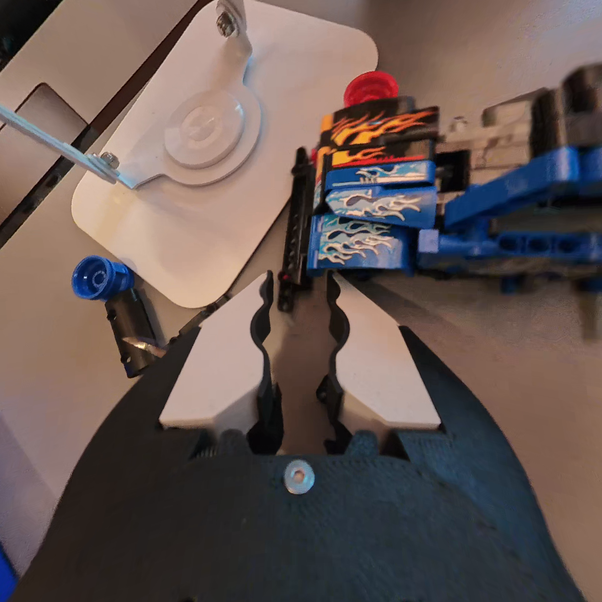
Operator: Can you measure the black ladder-like beam at x=294, y=234 to the spot at pixel x=360, y=224?
Robot: Roughly 5.5 centimetres
Operator: At what distance from the camera does the black connector at x=132, y=323 appear?
Robot: Roughly 16.7 centimetres
Operator: Please estimate how far the black connector at x=132, y=323 lies from the spot at pixel x=198, y=398.
Robot: Roughly 13.1 centimetres
Operator: Need depth of the spot at pixel x=229, y=79 from the camera.
Robot: Roughly 18.8 centimetres
Operator: How far are the spot at pixel x=518, y=347 and the blue flame panels at x=371, y=221 from each other?
Robot: Roughly 10.2 centimetres
